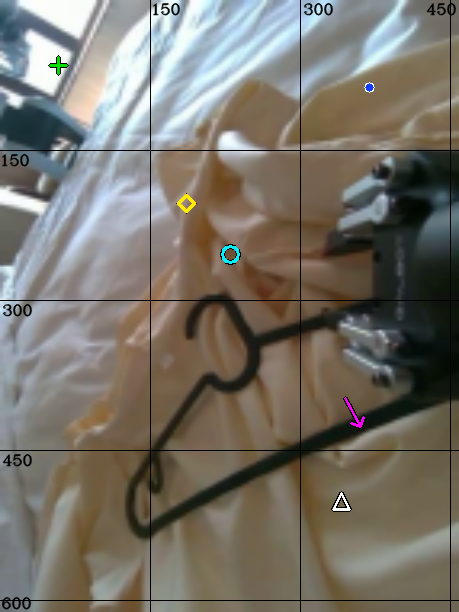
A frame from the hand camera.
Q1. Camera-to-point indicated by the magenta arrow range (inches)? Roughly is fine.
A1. 8 inches.

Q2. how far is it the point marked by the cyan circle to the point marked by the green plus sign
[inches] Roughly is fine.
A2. 174 inches.

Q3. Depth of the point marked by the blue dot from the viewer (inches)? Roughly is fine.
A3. 10 inches.

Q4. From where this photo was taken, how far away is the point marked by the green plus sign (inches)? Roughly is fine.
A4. 137 inches.

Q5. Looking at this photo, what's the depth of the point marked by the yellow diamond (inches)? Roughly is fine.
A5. 13 inches.

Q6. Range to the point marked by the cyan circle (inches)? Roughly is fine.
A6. 11 inches.

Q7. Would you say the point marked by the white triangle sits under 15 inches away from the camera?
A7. Yes.

